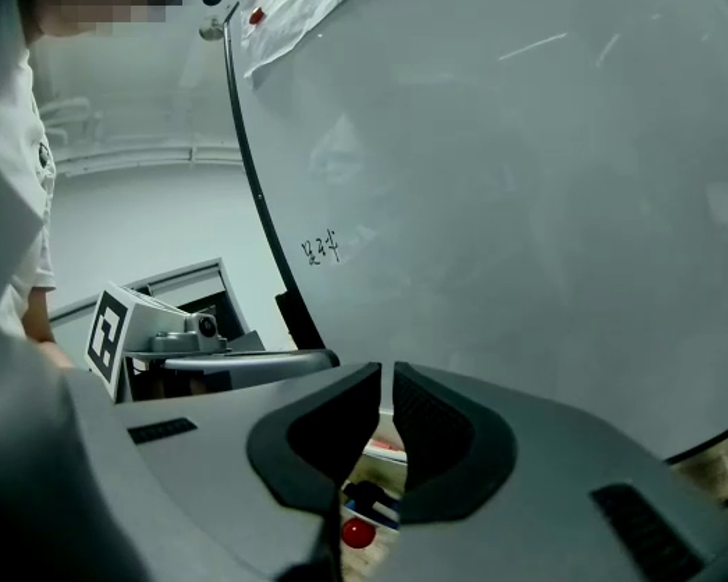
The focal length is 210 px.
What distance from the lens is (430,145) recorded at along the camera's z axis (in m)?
0.108

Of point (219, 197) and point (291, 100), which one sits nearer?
point (291, 100)

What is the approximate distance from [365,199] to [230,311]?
7.689ft

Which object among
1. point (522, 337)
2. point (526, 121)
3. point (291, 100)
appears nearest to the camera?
point (526, 121)

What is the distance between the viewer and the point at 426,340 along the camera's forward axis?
163mm

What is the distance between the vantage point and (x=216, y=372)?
0.111m

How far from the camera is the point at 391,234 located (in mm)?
147

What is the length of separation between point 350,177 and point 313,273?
0.102 m

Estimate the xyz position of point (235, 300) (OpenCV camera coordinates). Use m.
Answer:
(-1.274, 0.114, 1.970)

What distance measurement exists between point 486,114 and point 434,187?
5.5cm

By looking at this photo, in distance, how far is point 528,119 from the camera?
0.071 m

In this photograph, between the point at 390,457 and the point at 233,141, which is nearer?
the point at 390,457

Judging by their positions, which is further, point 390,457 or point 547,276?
point 390,457

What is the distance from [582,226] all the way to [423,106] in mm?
122

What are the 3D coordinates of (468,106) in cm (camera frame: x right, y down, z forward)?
(6.0, -10.8, 8.6)

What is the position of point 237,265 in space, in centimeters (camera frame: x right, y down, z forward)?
(-131.5, -23.6, 202.7)

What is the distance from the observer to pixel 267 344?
81.69 inches

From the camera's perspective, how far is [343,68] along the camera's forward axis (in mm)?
116

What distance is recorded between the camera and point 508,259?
4.24 inches

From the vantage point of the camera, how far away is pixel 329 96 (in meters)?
0.132

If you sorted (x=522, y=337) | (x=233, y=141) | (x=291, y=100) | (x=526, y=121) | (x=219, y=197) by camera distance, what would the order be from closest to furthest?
(x=526, y=121), (x=522, y=337), (x=291, y=100), (x=233, y=141), (x=219, y=197)

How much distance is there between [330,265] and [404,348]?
10.0 centimetres

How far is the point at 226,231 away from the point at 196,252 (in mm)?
372
